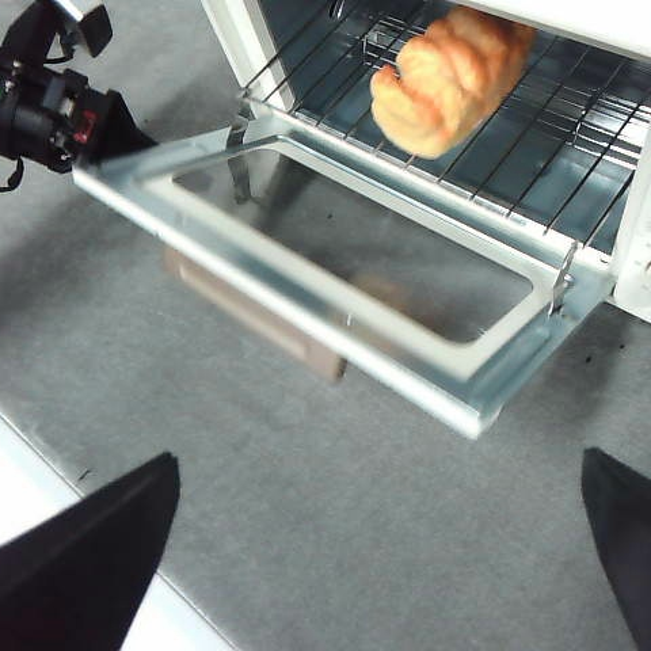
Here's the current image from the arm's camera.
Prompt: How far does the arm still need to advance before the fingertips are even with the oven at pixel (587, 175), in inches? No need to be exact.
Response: roughly 13 in

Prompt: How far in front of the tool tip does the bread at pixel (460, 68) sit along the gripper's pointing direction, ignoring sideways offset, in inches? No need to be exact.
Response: roughly 10 in

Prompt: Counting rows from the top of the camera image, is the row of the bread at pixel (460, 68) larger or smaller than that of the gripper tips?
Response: smaller

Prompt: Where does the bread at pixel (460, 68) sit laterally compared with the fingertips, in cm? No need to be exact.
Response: right by 4 cm

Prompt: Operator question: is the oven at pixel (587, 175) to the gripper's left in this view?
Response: no

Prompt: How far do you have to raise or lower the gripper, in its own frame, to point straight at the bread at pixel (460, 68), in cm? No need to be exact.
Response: up by 8 cm

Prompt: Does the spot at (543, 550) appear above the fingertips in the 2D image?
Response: no

